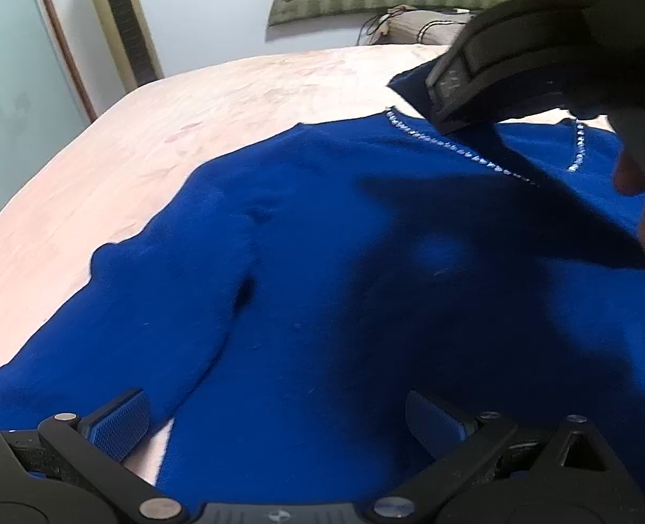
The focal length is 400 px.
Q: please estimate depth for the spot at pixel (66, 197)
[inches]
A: roughly 13 in
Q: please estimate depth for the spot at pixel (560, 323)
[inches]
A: roughly 7 in
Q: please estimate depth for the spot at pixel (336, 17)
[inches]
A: roughly 48 in
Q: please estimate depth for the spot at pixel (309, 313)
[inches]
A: roughly 8 in
